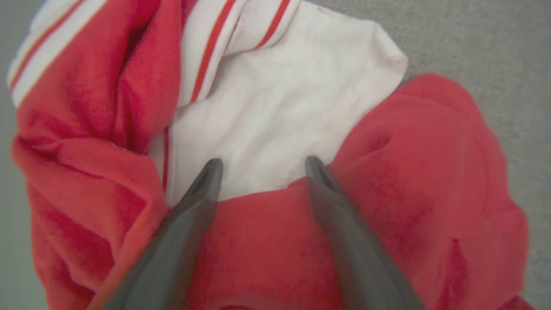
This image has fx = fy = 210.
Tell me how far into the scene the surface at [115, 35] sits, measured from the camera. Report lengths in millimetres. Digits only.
91

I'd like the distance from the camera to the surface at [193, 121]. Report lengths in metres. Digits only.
0.110

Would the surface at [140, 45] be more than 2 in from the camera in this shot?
yep

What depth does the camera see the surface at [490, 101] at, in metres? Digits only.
0.107

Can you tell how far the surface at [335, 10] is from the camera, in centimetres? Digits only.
11.7

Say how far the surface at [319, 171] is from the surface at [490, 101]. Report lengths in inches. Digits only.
4.0

